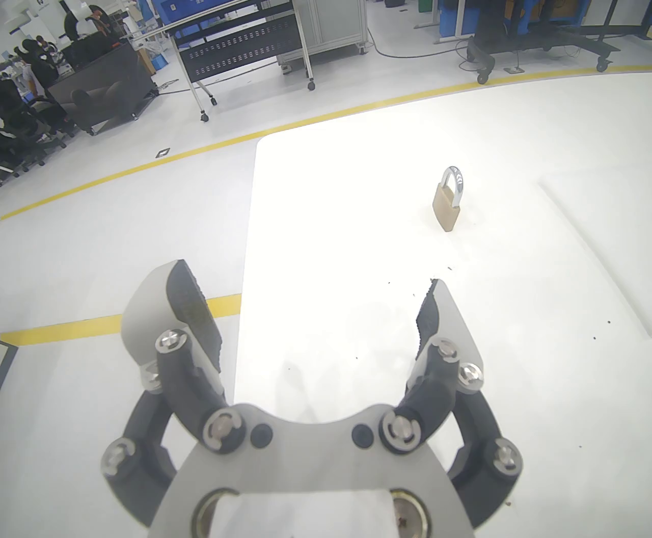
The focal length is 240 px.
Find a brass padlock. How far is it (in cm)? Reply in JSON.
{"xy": [446, 202], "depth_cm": 25.7}
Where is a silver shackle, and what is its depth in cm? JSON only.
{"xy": [451, 170], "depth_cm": 24.2}
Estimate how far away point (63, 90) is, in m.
2.48
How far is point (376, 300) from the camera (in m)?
0.25
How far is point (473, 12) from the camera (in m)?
2.04
